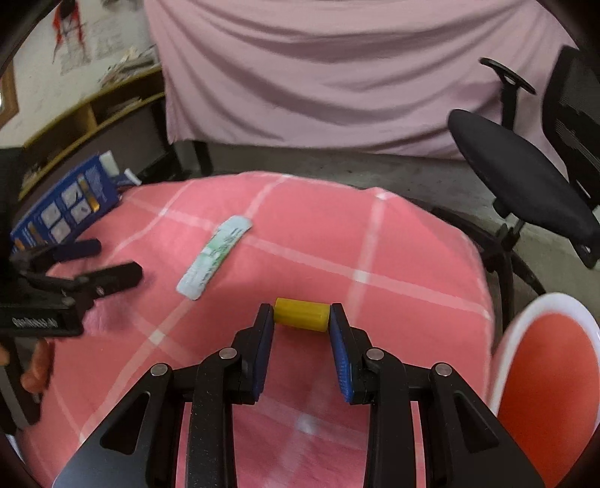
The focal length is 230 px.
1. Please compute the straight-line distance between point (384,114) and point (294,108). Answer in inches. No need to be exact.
Best guess: 14 inches.
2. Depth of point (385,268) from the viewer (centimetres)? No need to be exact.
I'd say 15 centimetres.
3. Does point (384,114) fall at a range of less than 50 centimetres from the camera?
no
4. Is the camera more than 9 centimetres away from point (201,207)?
yes
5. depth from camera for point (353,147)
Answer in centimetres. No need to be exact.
Point (353,147) sits about 81 centimetres away.
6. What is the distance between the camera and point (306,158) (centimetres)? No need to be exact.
Roughly 103 centimetres.
